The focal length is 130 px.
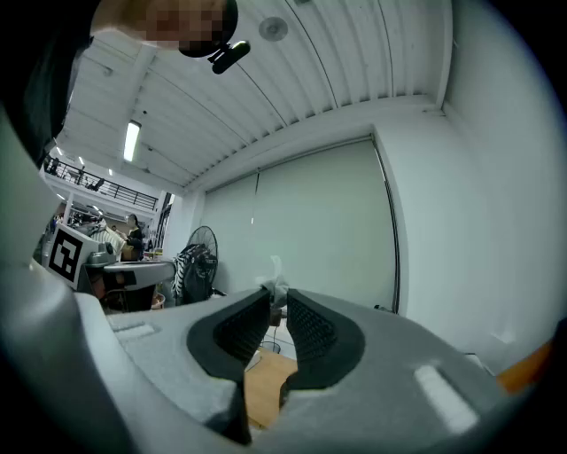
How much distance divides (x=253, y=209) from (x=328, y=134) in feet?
4.705

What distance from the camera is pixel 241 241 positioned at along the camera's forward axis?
1.966 metres

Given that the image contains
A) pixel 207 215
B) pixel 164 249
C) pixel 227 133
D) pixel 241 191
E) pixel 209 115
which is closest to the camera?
pixel 209 115

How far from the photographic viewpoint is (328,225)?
1378 mm

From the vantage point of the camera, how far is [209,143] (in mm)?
1911

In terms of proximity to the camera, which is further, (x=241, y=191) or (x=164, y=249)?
(x=164, y=249)

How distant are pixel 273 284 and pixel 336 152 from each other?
1806mm

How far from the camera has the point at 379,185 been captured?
3.876ft

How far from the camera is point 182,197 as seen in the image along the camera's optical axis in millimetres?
3385

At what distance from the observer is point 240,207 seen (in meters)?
2.147

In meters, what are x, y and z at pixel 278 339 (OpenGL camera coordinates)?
(-0.039, -1.168, -1.102)

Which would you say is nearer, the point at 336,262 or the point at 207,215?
the point at 336,262

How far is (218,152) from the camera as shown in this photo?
7.088 ft

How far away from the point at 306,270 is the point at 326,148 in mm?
1518

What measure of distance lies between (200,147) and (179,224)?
2.224 metres

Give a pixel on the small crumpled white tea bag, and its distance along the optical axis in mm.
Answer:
[275, 281], 109 mm

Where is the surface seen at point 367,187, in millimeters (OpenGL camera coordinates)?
(888, 374, -1245)

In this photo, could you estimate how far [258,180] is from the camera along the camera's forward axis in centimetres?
207.9
